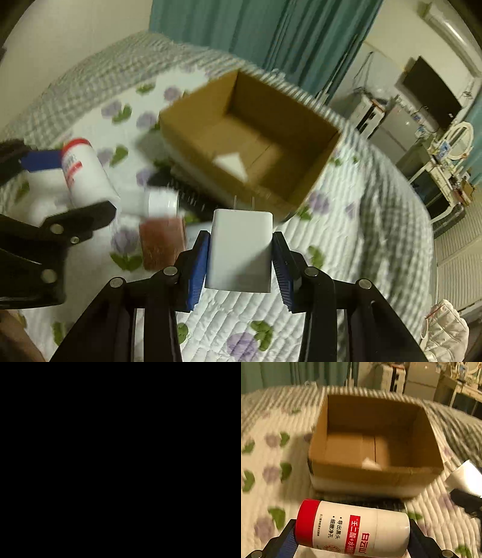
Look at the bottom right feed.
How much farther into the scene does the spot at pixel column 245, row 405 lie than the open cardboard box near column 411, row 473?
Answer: 21 centimeters
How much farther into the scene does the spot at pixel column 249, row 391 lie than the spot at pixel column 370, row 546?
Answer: 96 centimeters
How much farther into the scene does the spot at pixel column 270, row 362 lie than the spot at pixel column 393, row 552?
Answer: 119 centimeters
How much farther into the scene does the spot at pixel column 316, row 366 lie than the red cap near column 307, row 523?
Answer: 180 centimeters
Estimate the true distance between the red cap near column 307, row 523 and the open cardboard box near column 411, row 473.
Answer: 18 centimeters
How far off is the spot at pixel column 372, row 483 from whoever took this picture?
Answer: 26 centimeters
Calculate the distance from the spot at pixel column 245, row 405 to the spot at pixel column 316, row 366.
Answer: 181 centimeters
